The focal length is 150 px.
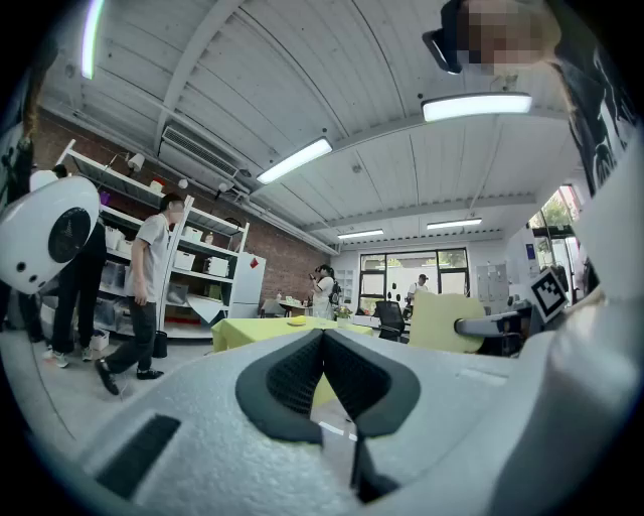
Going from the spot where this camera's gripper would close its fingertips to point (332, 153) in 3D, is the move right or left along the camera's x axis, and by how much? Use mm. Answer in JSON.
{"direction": "right", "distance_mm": 114}

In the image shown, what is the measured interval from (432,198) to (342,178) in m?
1.83

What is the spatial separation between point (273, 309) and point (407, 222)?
378.0cm

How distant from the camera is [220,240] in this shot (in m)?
2.58

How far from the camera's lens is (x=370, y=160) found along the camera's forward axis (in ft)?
6.63

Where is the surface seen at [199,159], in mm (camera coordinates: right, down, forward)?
(-1859, -1435, 1697)

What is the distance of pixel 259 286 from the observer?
2.63 meters

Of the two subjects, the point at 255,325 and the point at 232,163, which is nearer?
the point at 255,325

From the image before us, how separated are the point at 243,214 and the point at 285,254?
1516 millimetres

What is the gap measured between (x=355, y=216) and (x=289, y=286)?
101.77 inches

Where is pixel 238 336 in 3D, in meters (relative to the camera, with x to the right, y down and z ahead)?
(-0.401, 0.392, 0.623)

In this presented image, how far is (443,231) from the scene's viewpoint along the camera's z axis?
3745 mm

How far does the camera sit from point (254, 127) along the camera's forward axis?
1.58 meters

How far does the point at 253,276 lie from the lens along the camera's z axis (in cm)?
253.6

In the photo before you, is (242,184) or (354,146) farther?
(242,184)

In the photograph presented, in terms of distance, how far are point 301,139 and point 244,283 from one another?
94.60 inches

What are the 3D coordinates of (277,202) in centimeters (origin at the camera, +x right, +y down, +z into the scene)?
(-106.8, -123.3, 338.1)

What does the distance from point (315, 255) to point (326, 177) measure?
3.00 metres

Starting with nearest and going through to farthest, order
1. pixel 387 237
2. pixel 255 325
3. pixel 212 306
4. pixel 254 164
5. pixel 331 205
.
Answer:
pixel 255 325 < pixel 212 306 < pixel 254 164 < pixel 331 205 < pixel 387 237

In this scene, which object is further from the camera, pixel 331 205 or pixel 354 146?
pixel 331 205

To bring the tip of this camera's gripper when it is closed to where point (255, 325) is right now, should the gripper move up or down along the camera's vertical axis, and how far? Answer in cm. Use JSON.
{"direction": "down", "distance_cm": 34.3}

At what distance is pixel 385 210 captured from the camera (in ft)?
10.61

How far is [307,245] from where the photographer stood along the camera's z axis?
15.864 feet

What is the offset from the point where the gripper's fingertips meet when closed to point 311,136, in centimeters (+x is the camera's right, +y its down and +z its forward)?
(-15.9, -163.3, 162.2)

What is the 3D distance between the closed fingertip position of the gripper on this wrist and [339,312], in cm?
98.7

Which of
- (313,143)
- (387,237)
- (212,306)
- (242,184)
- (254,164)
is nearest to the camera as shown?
(313,143)

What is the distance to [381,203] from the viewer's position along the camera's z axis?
118.45 inches
